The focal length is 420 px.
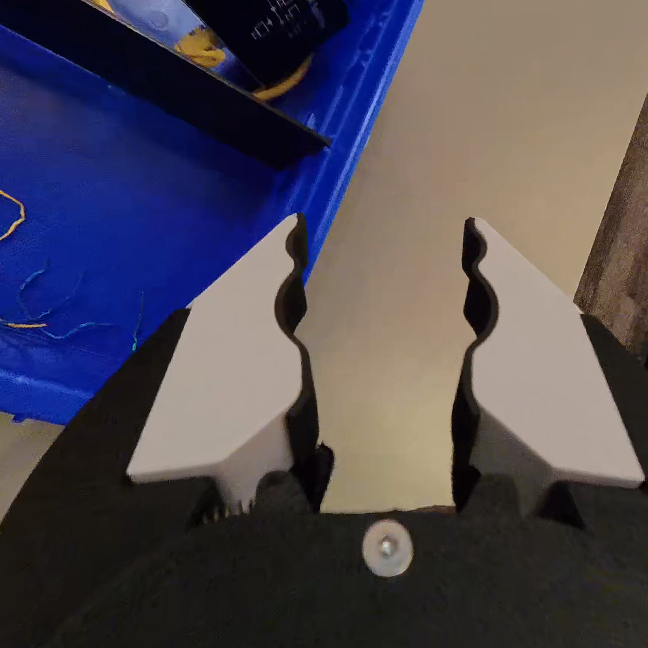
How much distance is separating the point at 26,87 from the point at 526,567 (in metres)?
0.27

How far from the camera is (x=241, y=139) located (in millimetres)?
216

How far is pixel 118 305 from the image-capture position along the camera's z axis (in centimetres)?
23.3

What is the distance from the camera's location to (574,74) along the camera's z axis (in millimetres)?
302

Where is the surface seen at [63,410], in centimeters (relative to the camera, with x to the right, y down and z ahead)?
(-10.0, 3.1, 19.0)

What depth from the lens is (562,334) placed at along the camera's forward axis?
8.1 centimetres

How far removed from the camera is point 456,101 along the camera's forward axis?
0.903ft

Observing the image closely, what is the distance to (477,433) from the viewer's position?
72 millimetres

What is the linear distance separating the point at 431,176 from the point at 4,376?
0.25 metres

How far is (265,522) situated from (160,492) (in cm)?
1.8

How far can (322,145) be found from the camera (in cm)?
18.3

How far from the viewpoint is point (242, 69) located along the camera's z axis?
0.23 m

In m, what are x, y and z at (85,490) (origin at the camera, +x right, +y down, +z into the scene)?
(-0.032, 0.022, 0.069)

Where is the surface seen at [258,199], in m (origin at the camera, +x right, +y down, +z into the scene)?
(-0.036, -0.075, 0.243)

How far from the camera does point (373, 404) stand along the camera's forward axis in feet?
0.93
